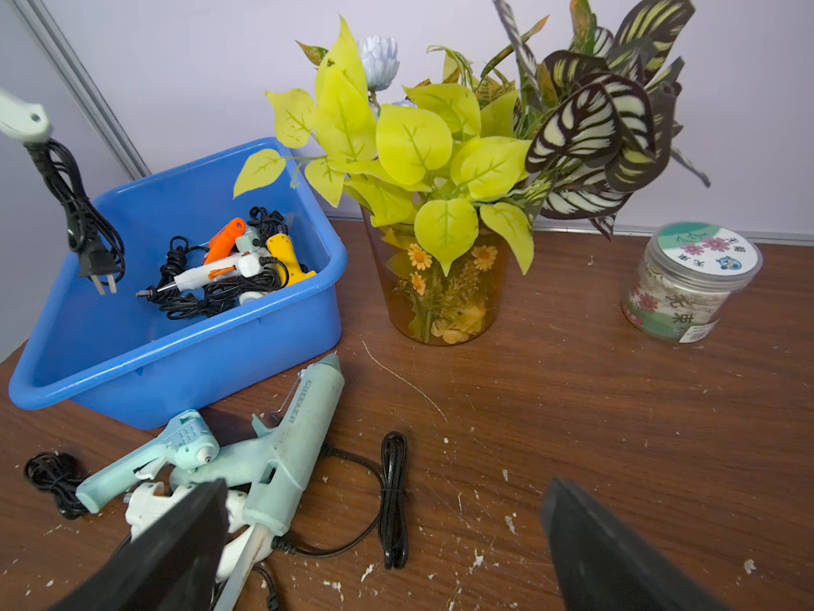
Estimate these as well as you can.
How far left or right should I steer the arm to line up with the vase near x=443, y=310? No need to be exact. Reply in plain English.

For the fingers to line up with the vase near x=443, y=310, the hand should shift 3 in to the right.

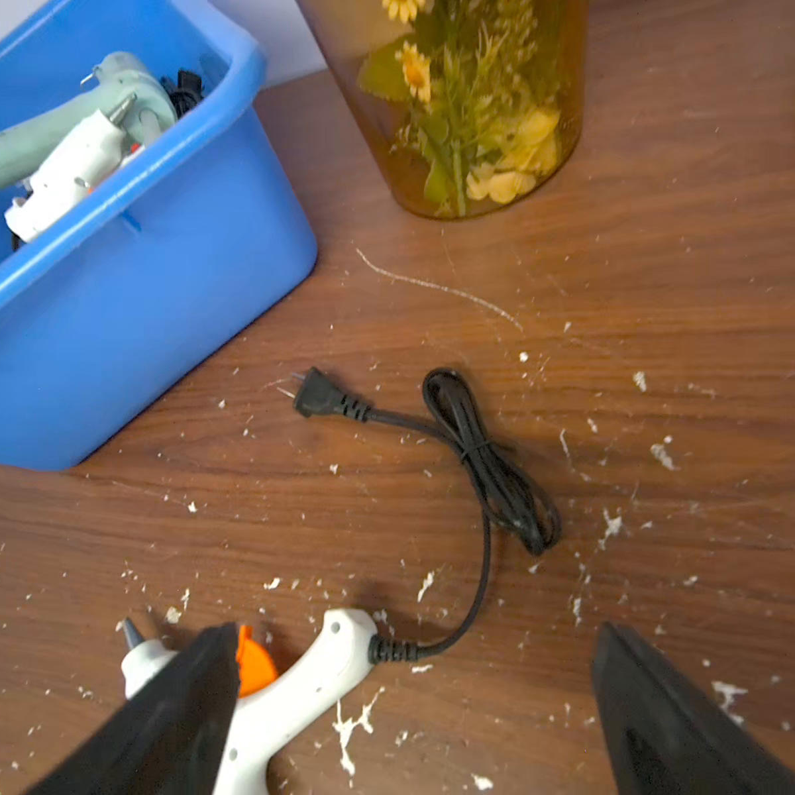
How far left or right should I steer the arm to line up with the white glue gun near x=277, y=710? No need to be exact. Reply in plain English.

For the fingers to line up with the white glue gun near x=277, y=710, the hand should shift 2 in to the left.

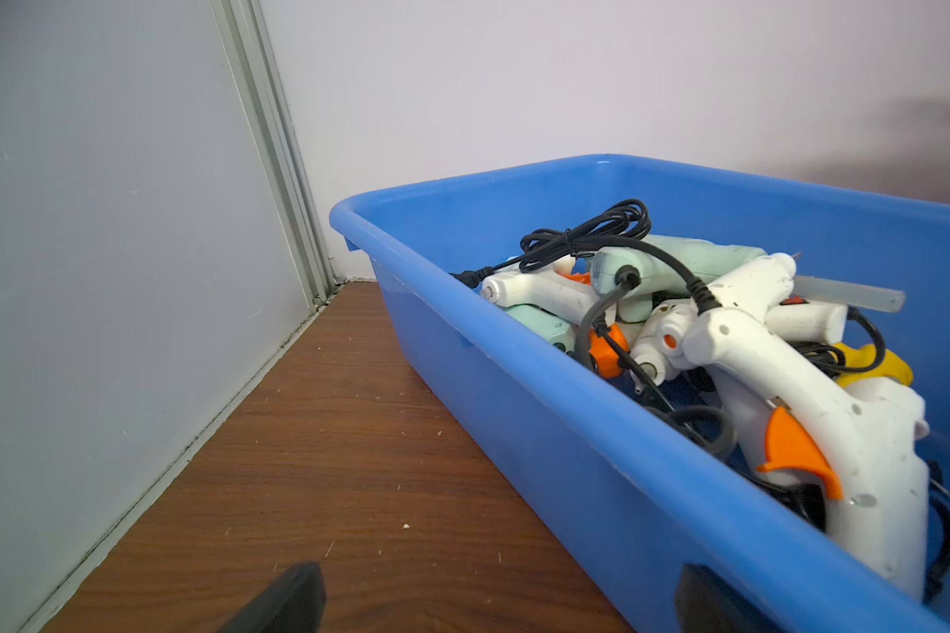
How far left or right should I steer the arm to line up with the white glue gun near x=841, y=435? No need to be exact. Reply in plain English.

For the fingers to line up with the white glue gun near x=841, y=435, the hand should shift 5 in to the right.

